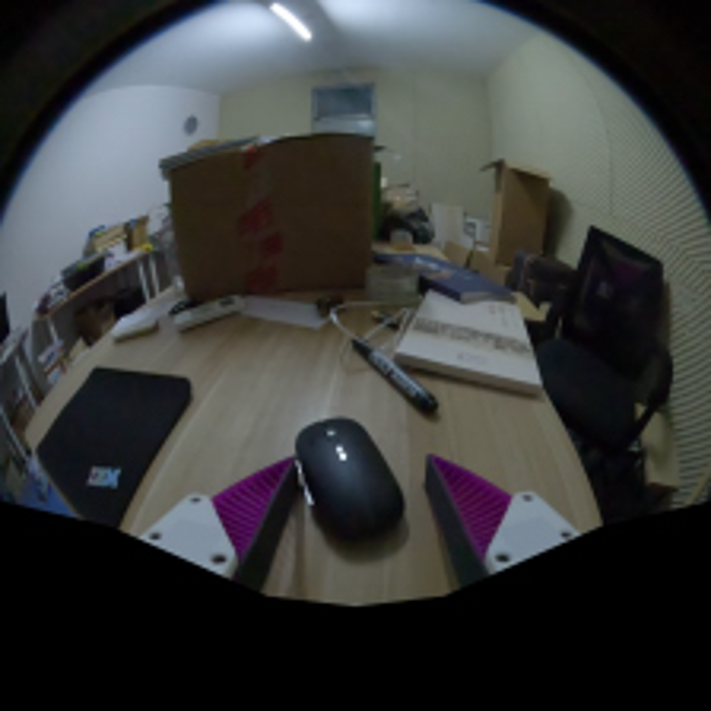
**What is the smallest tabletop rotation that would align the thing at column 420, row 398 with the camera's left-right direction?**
61 degrees

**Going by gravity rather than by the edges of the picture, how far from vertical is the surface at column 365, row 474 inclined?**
79 degrees

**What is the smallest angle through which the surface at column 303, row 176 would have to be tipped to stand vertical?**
1 degree

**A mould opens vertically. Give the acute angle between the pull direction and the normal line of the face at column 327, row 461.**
22 degrees

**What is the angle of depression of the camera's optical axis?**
33 degrees

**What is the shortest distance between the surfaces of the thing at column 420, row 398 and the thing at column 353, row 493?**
80mm

